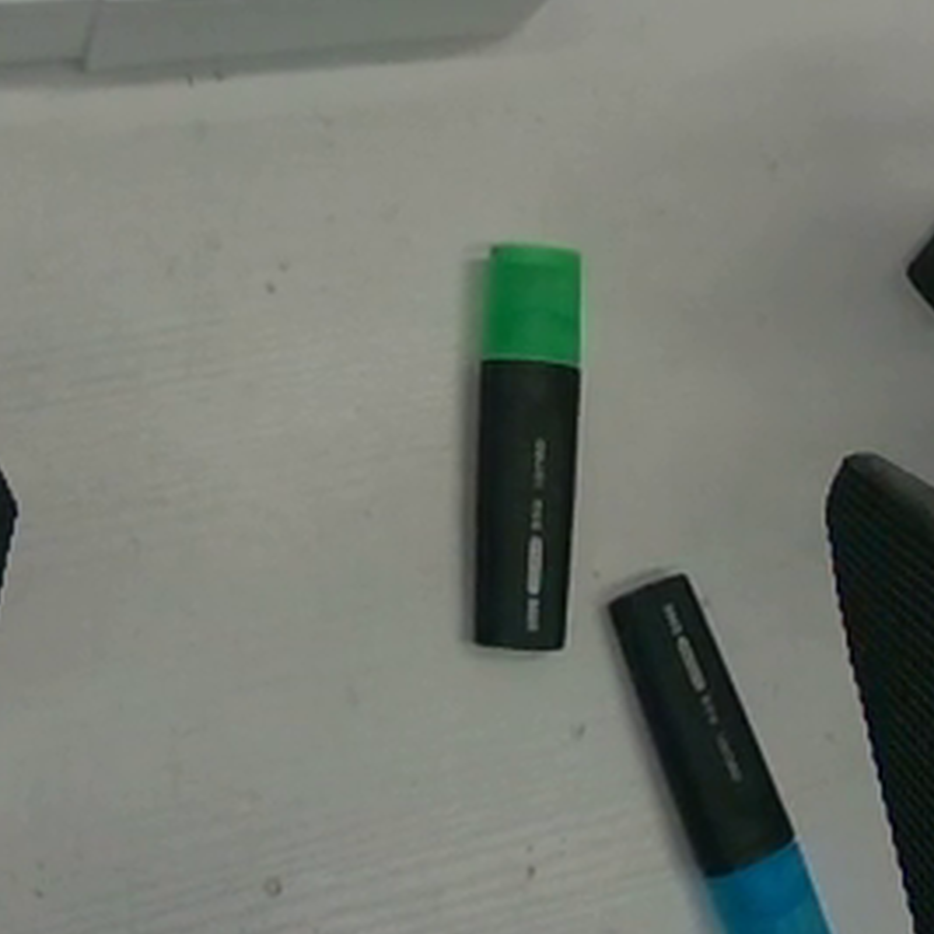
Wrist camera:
grip width for the green-capped highlighter: 2.5 centimeters
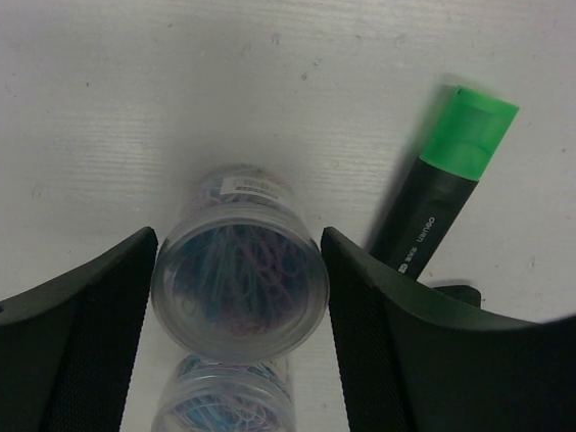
grip width for the green-capped: 2.5 centimeters
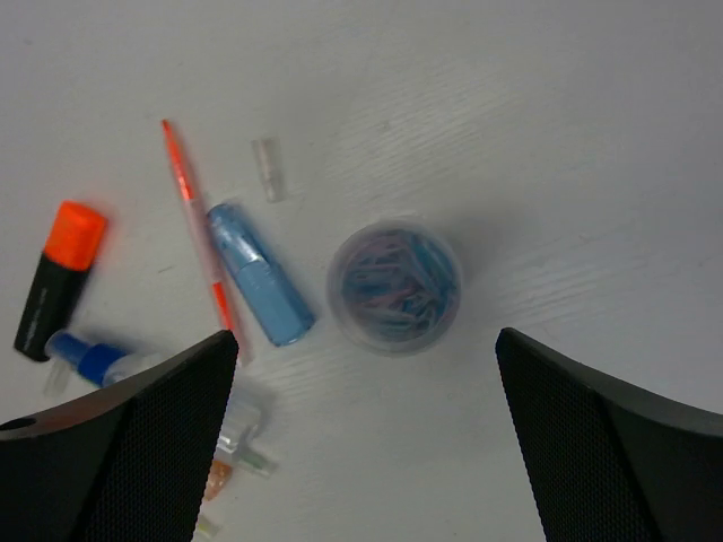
grip width for the blue eraser @ (285, 316): 2.6 centimeters
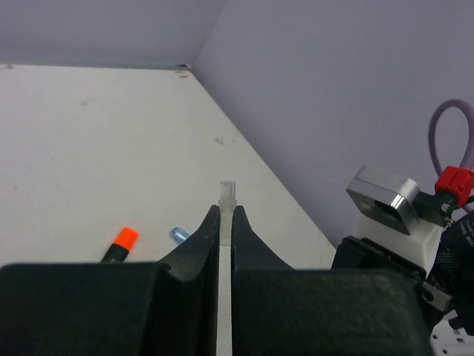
grip width for the orange eraser: 2.5 centimeters
